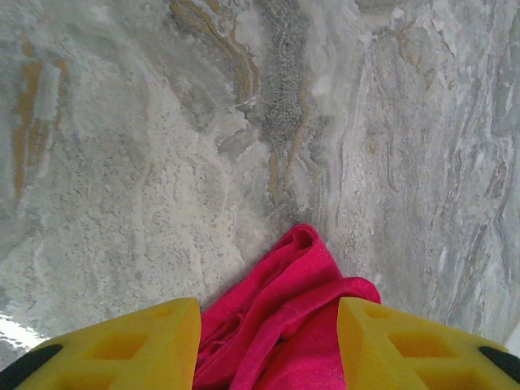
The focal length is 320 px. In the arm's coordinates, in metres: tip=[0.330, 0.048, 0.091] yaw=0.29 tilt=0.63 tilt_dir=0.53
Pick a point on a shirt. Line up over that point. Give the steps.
Shirt: at (301, 284)
Going straight down, the gripper lands at: (175, 229)
Error right in the image ≈ 0.068 m
Error up in the image ≈ -0.048 m
Image right, in the arm's axes = (cos(yaw), sin(yaw)) = (cos(0.29), sin(0.29)) = (0.958, 0.286)
Image up, in the arm's axes = (-sin(yaw), cos(yaw)) = (-0.286, 0.958)
Move = error right · image right + error up · image up = 0.068 · (0.958, 0.286) + (-0.048) · (-0.286, 0.958) = (0.079, -0.027) m
Goal = tip + move = (0.330, 0.048) + (0.079, -0.027) = (0.409, 0.021) m
Distance to move = √(0.079² + (-0.027)²) = 0.083 m
Lined up to begin with (within 0.02 m)? 0.083 ≥ 0.02, so no
